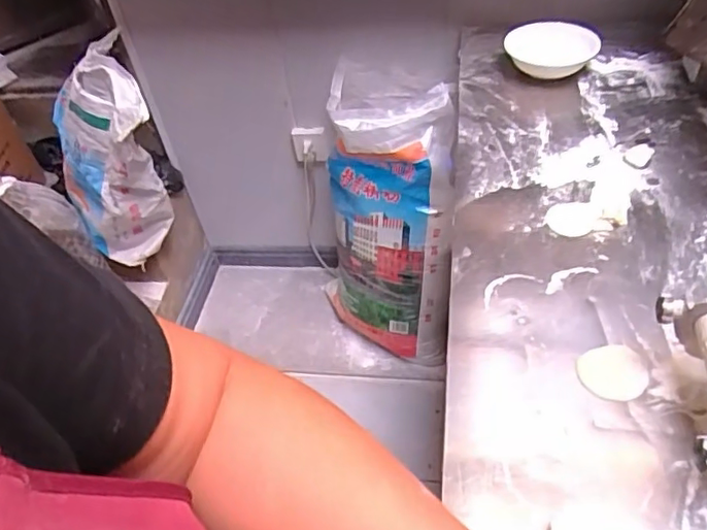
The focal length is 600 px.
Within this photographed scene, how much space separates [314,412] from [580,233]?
0.613 metres

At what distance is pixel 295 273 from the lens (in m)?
1.898

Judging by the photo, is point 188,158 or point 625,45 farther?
point 188,158

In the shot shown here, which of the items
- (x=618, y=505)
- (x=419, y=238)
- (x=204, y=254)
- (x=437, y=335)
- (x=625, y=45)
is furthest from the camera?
(x=204, y=254)

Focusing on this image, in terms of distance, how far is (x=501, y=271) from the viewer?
779 millimetres

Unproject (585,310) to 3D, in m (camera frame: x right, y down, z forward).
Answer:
(0.285, 0.056, 0.732)

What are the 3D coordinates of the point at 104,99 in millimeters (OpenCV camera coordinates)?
(-518, -344, 1242)

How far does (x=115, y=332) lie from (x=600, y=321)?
0.611 m

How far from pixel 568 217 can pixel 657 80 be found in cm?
42.1

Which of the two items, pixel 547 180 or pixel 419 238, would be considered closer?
pixel 547 180

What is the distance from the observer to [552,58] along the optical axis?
1080 millimetres

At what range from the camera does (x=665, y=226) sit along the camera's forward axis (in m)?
0.812

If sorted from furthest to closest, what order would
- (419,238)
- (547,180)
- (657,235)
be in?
(419,238) > (547,180) > (657,235)

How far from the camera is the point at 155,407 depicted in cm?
27.2

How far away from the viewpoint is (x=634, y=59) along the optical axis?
1.107 meters

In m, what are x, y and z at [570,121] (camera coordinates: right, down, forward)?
(0.376, -0.249, 1.036)

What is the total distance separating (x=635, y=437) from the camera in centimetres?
61.3

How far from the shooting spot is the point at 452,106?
1246mm

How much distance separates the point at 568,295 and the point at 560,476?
0.245 metres

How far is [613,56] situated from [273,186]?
0.954 meters

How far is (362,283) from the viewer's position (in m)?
1.558

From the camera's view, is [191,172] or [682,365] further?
[191,172]

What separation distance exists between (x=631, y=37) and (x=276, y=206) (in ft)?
3.364
